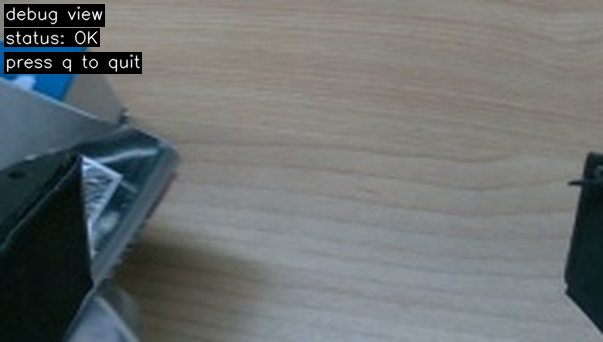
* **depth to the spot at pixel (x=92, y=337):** 128 mm
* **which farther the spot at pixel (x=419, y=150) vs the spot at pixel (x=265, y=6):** The spot at pixel (x=265, y=6)
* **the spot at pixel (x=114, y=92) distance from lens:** 213 mm
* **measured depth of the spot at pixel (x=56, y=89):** 180 mm
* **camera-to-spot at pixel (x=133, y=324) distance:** 180 mm
